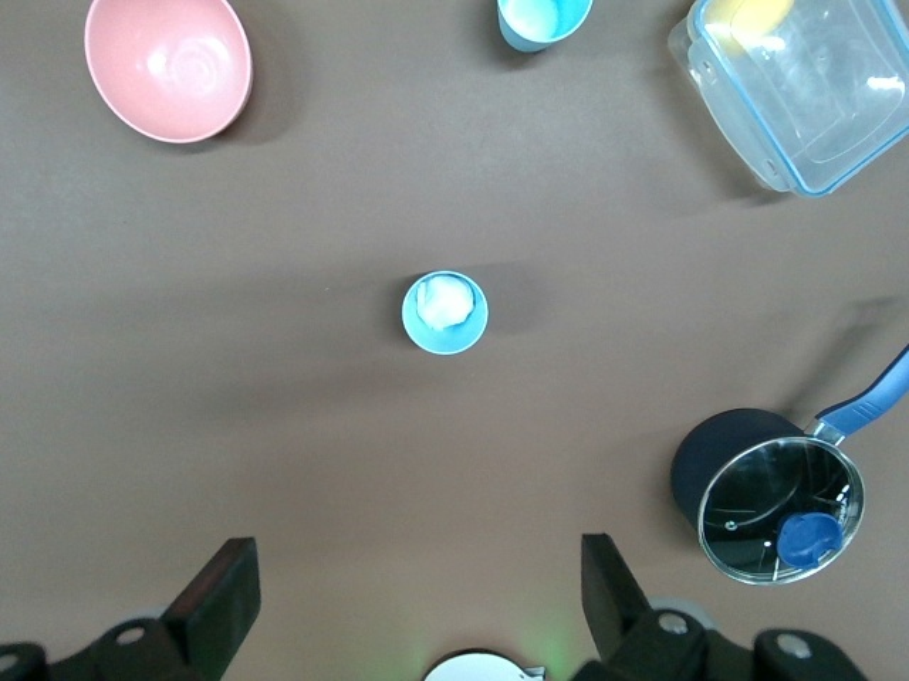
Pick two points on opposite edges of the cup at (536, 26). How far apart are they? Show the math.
True size ≈ 6.6 cm
Edges: (500, 26), (578, 26)
Apparent size = 578 - 500 = 78 px
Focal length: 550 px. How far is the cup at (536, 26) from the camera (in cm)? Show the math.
Distance = focal length · true size / apparent size = 550 · 6.6 / 78 = 46.5 cm
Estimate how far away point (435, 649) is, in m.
0.697
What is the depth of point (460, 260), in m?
0.565
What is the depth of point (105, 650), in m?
0.100
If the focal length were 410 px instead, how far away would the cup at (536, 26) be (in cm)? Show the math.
Distance = focal length · true size / apparent size = 410 · 6.6 / 78 = 34.7 cm
